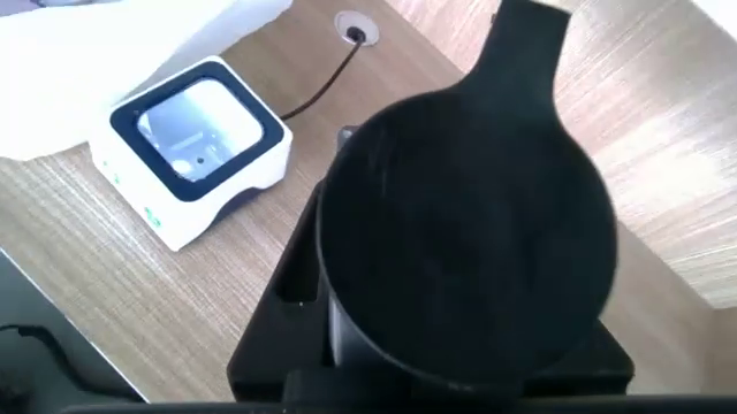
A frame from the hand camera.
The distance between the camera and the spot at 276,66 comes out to 15.4 inches.
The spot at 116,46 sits 10.0 inches from the camera.
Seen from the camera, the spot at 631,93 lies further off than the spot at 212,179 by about 5.3 inches.
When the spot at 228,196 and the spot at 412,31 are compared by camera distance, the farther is the spot at 412,31.
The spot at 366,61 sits 17.4 inches from the camera.
